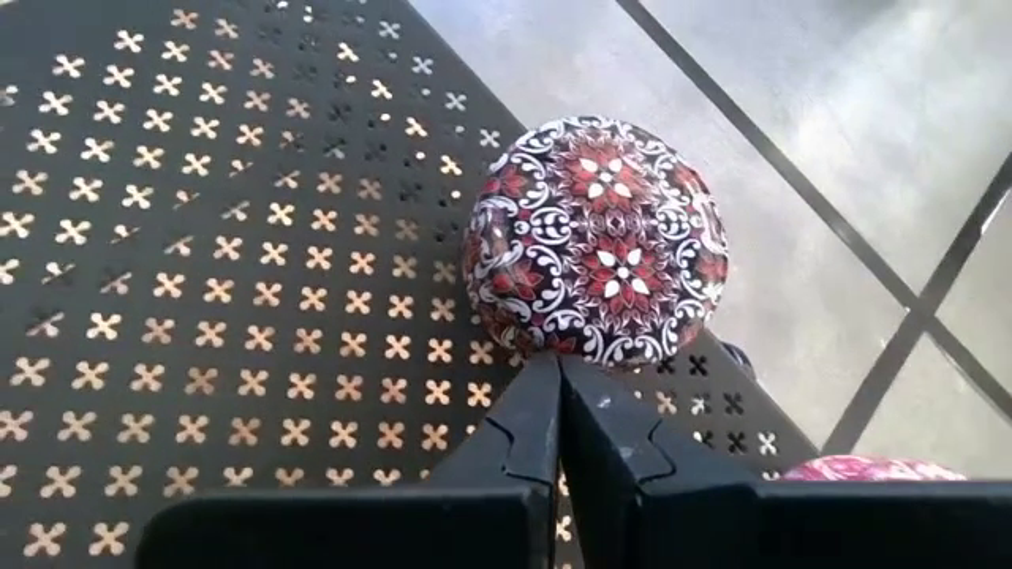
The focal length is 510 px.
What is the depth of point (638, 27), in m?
1.621
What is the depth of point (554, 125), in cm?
12.2
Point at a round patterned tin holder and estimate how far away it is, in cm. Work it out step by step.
Location: (595, 242)
Endpoints: (469, 220), (725, 260)
Span in the image = √((725 - 469)² + (260 - 220)²) = 259 px
Actual span ≈ 6.1 cm
Distance from the camera = focal length × actual span / span in the image = 510 × 6.1 / 259 = 12.0 cm
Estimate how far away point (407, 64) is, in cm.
15.8
